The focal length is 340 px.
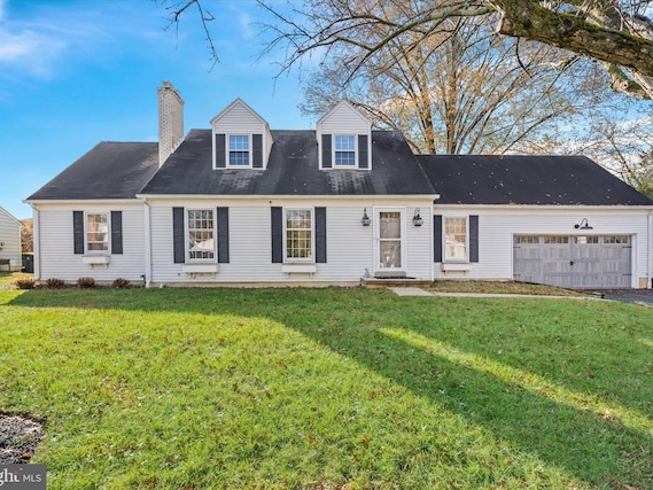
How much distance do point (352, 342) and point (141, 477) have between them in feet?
10.7

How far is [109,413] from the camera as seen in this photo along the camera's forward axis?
3.33 m

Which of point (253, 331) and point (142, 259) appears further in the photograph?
point (142, 259)

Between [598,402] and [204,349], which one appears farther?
[204,349]

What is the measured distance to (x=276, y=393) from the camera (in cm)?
371

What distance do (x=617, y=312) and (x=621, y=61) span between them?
6792mm

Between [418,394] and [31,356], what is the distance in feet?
16.8

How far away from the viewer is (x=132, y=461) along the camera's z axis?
2.68 metres

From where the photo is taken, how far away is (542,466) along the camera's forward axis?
8.64 feet

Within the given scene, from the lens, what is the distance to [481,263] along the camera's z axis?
12134mm

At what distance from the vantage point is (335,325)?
614cm

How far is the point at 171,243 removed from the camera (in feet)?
37.1

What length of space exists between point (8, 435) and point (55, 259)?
37.0 ft

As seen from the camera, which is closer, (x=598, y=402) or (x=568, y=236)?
(x=598, y=402)

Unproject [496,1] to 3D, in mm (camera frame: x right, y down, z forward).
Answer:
(1456, -2085, 2863)

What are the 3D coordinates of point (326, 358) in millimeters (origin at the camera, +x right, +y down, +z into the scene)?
(2, 1547, 4611)

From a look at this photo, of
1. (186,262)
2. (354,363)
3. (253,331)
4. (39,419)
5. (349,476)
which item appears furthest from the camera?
(186,262)

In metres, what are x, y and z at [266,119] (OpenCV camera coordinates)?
(-2.27, -4.78, 12.96)

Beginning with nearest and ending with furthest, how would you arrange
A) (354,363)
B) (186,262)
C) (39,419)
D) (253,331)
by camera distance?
1. (39,419)
2. (354,363)
3. (253,331)
4. (186,262)

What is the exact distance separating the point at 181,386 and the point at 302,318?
2.99 meters

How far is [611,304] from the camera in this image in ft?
27.4

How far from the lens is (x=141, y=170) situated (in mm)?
13305

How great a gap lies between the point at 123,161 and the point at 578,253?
18.0 meters
